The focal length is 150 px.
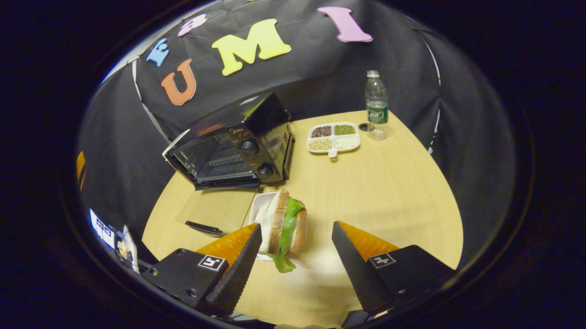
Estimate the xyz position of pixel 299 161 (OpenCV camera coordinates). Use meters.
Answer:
(0.016, -0.017, 0.396)

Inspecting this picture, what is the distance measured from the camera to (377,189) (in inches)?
10.08

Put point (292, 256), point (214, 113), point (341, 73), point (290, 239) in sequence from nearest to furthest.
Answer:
point (290, 239)
point (292, 256)
point (341, 73)
point (214, 113)

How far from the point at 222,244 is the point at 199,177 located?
41.0 centimetres

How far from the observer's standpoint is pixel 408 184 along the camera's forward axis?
233 mm

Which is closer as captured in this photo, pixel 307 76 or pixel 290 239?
pixel 290 239

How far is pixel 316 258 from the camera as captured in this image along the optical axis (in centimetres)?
19.6

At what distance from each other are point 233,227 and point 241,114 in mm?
285

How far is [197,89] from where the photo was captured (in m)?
0.54

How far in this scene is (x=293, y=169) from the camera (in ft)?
1.25

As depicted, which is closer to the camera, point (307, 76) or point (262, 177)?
point (262, 177)

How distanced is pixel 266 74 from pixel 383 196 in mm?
647

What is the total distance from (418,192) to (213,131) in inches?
17.15

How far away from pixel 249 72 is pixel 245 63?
0.194 ft

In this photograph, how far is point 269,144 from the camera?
0.964 feet

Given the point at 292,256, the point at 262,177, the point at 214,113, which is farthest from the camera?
the point at 214,113

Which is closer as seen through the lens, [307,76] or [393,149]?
[393,149]

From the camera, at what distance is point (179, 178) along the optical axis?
60.2 centimetres

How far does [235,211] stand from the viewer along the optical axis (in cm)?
33.3

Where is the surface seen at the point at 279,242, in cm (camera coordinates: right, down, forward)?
(-1.6, 9.6, 14.5)

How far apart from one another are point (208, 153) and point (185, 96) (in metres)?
0.50

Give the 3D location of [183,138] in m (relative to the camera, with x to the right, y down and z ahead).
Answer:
(-0.335, -0.102, 0.346)

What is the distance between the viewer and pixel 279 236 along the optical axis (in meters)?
0.15
